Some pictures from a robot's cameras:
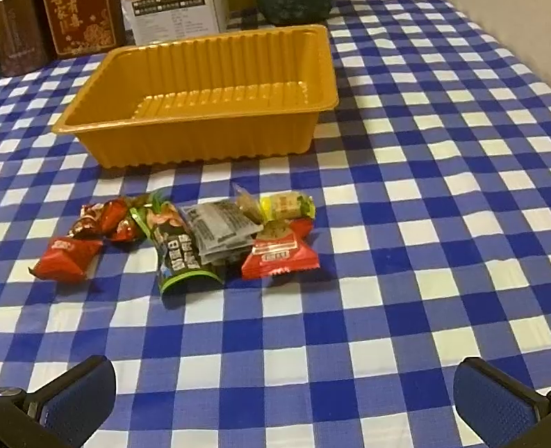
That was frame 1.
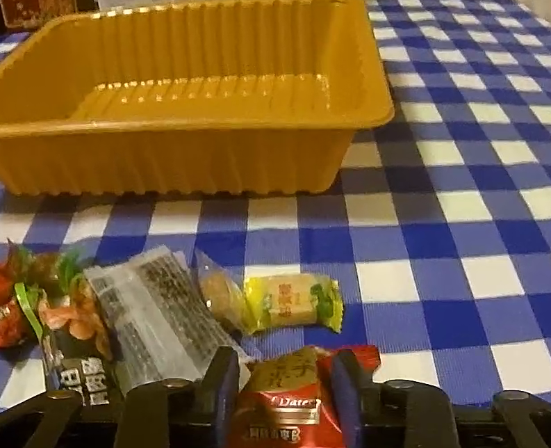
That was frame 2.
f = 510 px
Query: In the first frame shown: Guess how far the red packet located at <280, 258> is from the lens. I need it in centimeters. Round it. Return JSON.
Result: {"value_cm": 35}
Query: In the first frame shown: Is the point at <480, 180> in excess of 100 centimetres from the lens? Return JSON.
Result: {"value": false}
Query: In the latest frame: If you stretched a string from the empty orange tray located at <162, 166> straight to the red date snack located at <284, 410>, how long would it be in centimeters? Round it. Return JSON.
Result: {"value_cm": 19}
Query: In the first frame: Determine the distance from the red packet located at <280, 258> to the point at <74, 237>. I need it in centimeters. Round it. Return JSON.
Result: {"value_cm": 19}
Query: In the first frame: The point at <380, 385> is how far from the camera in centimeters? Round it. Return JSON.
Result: {"value_cm": 29}
